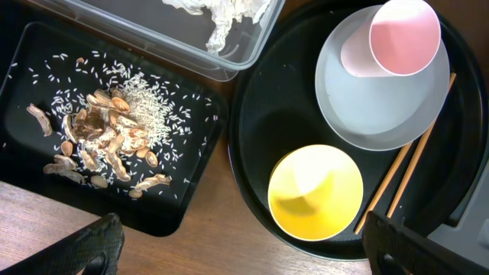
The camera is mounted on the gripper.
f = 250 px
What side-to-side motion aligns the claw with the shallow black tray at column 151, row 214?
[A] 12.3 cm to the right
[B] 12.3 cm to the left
B
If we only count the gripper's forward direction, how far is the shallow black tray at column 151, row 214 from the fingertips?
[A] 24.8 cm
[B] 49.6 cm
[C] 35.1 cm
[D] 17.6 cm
D
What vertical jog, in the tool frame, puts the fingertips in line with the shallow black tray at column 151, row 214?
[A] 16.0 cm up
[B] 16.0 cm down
B
